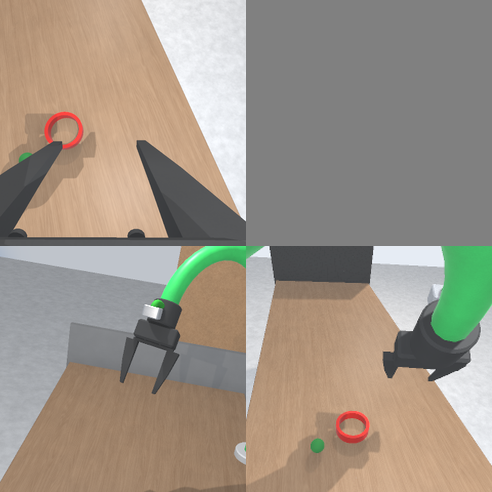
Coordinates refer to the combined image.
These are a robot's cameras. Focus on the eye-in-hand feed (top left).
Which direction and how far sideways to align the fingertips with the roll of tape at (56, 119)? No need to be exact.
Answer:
left 13 centimeters
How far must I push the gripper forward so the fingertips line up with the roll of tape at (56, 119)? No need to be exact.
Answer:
27 centimeters
